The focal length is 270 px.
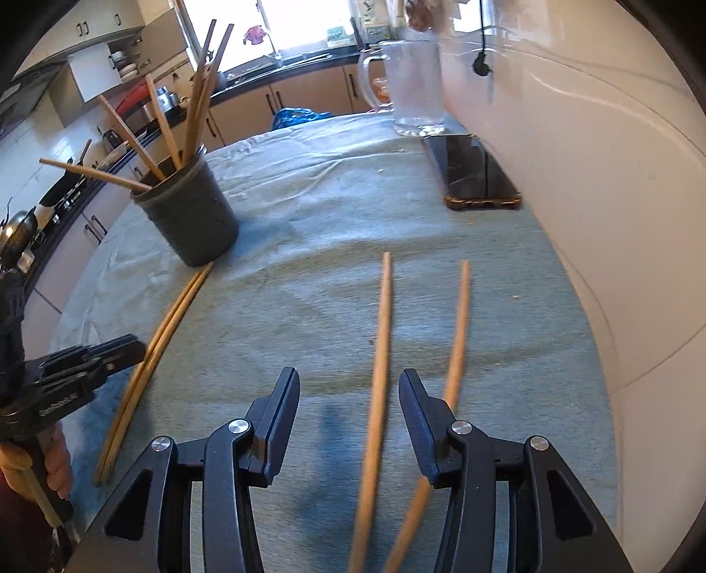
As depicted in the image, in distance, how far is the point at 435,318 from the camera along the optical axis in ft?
0.55

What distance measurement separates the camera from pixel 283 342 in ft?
0.58

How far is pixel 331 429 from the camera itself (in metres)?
0.14

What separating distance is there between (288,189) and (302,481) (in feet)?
0.93

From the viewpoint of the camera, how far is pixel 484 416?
0.13m

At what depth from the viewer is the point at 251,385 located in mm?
163

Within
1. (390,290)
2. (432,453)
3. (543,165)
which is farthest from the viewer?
(543,165)

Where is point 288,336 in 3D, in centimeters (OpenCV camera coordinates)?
(-4.0, 2.1, 17.9)

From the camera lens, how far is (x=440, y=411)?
0.08 metres

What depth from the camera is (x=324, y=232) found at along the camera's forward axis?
0.23m

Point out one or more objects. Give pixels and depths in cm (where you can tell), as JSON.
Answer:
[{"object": "glossy cream wall", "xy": [595, 185]}, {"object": "window", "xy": [308, 22]}, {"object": "worktop", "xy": [308, 211], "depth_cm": 25.4}]

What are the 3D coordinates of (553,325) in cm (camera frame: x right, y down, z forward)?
(13.9, 1.4, 14.4)

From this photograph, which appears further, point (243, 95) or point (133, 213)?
point (243, 95)

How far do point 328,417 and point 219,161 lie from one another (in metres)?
0.48

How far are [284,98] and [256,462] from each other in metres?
1.47

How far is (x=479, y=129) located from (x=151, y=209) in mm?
694

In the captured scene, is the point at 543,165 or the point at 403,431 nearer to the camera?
the point at 403,431

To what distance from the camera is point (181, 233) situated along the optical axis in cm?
20.6
